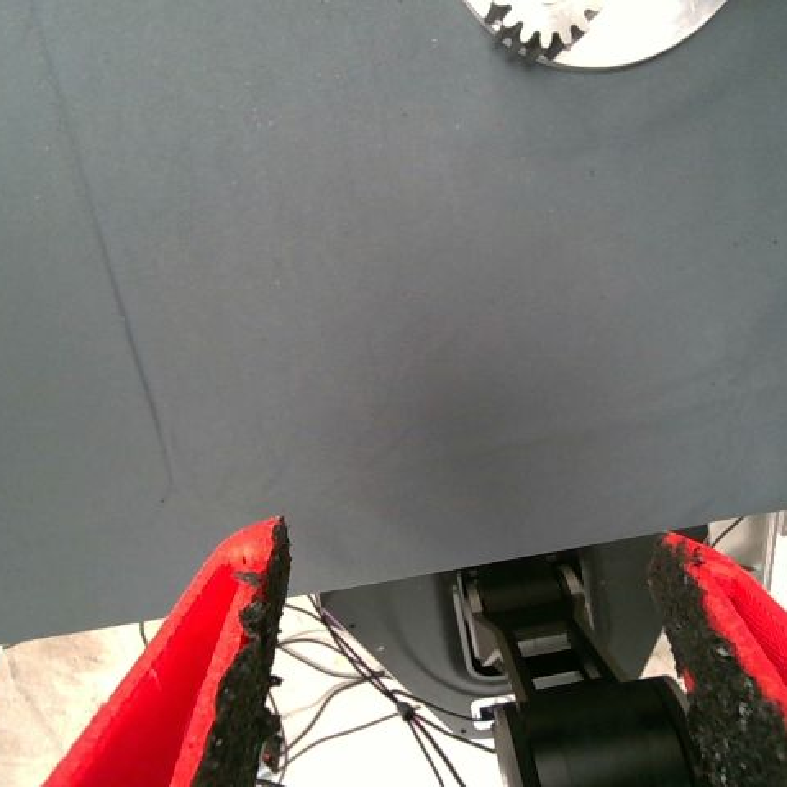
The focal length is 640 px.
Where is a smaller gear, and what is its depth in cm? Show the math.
Location: (536, 28)
Edges: (492, 30), (586, 30)
Span in the image = 586 − 492 = 94 px
Actual span ≈ 3.9 cm
Distance from the camera = focal length × actual span ÷ span in the image = 640 × 3.9 ÷ 94 = 26.6 cm
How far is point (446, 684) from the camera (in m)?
1.051
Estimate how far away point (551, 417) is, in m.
0.322
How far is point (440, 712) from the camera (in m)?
1.068
